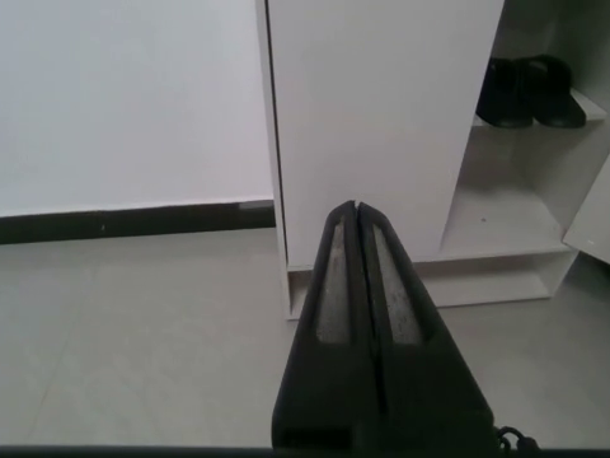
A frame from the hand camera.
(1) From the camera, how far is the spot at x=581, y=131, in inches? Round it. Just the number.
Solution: 23
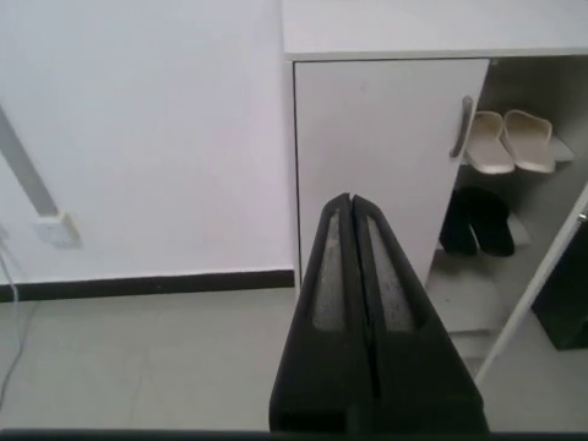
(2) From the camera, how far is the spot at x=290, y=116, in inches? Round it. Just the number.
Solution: 18
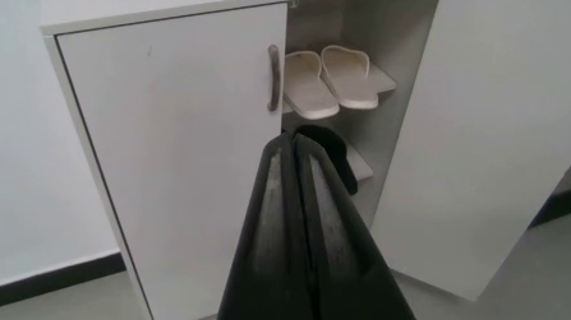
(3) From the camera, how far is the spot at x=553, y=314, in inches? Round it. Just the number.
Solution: 38
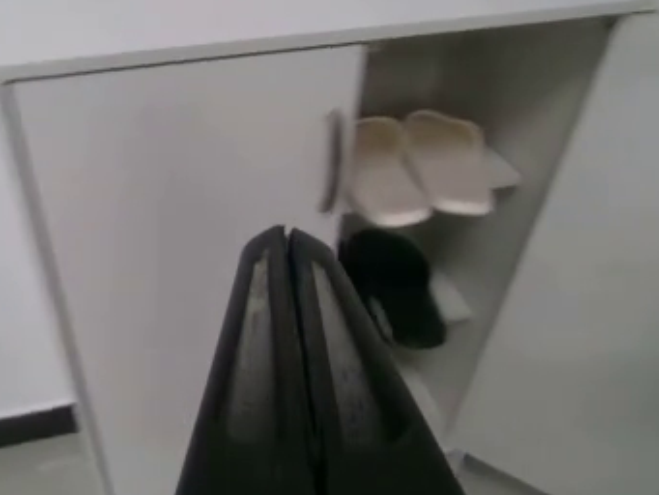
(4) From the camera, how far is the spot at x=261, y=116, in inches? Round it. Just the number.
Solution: 16
